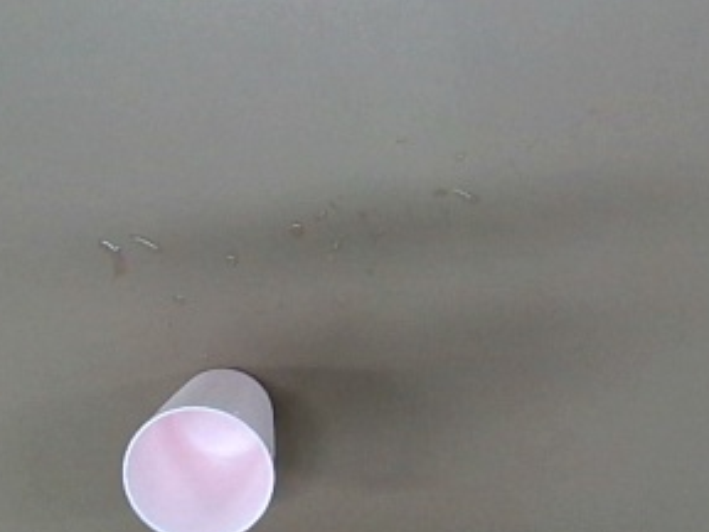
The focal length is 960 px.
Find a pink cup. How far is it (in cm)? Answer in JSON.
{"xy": [198, 464], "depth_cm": 53.7}
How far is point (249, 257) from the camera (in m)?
0.544
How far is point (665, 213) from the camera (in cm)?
54.0
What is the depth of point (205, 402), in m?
0.485
